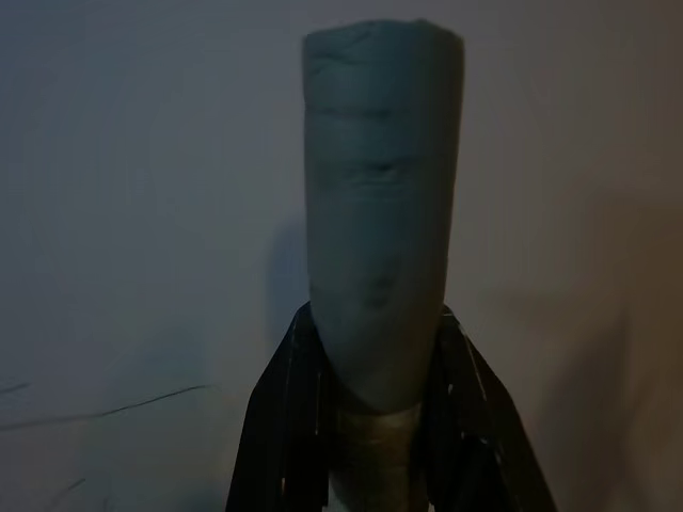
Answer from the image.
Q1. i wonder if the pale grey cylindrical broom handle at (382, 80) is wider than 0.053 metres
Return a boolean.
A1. false

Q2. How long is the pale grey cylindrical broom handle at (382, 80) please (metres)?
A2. Roughly 0.061 metres at its longest.

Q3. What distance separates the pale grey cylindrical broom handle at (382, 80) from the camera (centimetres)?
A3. Maybe 5.7 centimetres.

